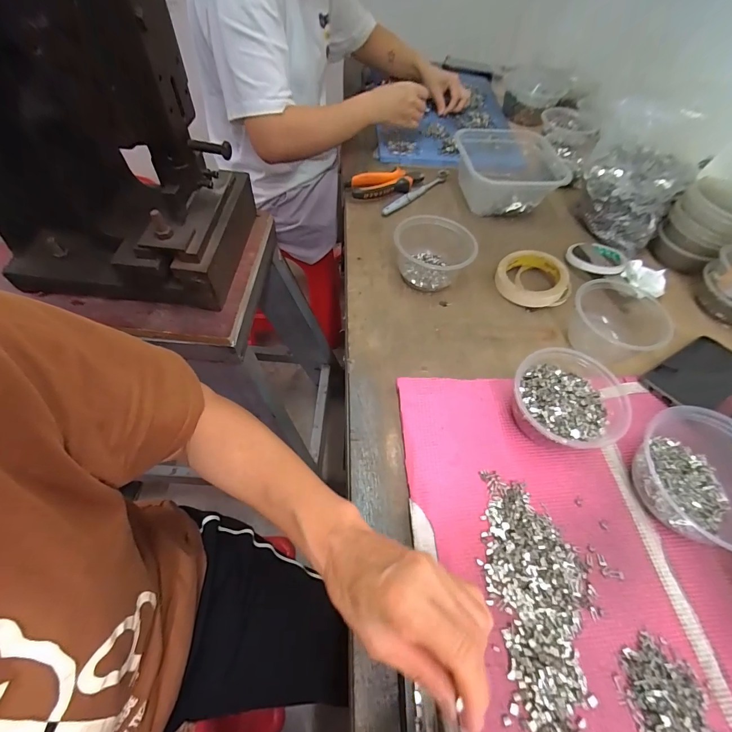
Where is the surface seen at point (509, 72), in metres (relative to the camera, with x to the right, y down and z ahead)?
(0.361, -0.735, 0.908)

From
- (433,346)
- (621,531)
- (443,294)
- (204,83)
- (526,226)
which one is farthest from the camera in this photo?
(204,83)

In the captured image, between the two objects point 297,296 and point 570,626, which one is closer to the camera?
point 570,626

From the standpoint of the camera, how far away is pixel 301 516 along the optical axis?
0.919ft

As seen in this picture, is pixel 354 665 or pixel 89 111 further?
pixel 89 111

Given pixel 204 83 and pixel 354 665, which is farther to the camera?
pixel 204 83

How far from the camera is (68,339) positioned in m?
0.23

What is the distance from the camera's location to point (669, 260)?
587 mm

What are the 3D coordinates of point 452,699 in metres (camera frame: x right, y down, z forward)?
(0.053, 0.203, 0.221)

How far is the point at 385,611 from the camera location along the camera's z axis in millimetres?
218

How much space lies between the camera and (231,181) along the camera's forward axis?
559 millimetres

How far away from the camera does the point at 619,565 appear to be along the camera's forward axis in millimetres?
336

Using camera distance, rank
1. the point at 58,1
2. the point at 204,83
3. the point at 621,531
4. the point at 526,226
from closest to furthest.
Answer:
the point at 58,1, the point at 621,531, the point at 526,226, the point at 204,83

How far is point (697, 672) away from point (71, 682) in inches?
18.05

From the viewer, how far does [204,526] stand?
481 millimetres

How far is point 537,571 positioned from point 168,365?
0.38m

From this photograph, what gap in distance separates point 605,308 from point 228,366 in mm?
581

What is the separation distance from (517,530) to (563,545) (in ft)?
0.15

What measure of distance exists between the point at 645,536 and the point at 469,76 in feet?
3.60

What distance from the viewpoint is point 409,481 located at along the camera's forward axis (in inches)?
14.61

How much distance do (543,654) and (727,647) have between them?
16.6 cm

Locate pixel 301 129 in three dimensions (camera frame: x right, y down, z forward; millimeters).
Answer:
(-113, -414, 633)

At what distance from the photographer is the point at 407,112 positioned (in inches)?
26.59
